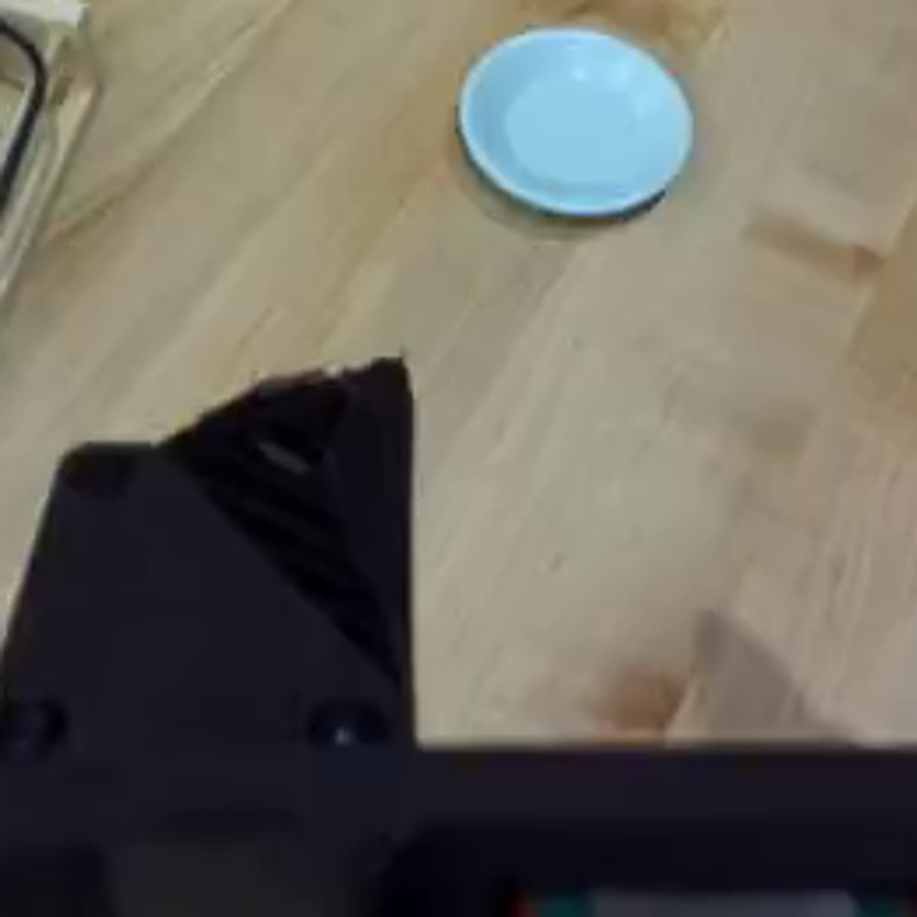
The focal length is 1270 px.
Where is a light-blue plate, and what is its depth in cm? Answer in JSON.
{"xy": [572, 99], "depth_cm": 44.8}
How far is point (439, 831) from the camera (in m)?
0.092
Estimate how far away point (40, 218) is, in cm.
40.8
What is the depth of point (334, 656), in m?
0.112
